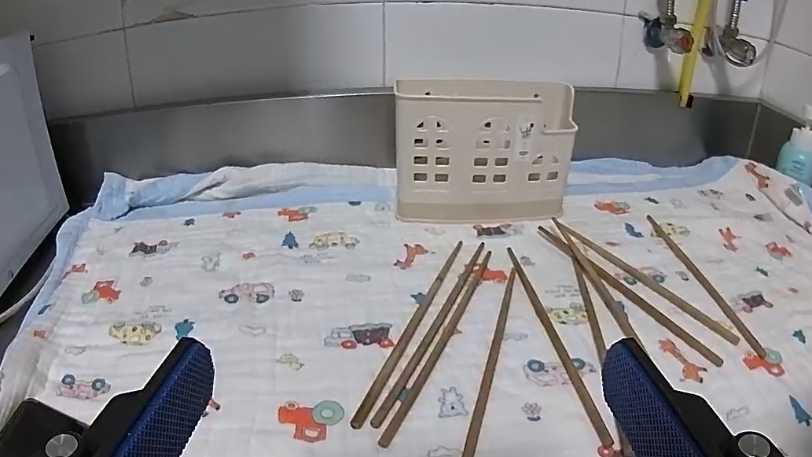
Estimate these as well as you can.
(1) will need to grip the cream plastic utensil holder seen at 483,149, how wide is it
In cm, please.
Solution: Roughly 18.9 cm.
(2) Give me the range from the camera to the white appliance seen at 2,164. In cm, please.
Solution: Approximately 37.8 cm.
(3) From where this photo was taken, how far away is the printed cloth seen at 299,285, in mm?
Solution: Approximately 429 mm.
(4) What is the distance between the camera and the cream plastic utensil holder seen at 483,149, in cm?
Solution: The cream plastic utensil holder seen at 483,149 sits about 49.0 cm away.
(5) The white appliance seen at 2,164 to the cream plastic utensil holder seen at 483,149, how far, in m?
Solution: About 0.518 m apart.
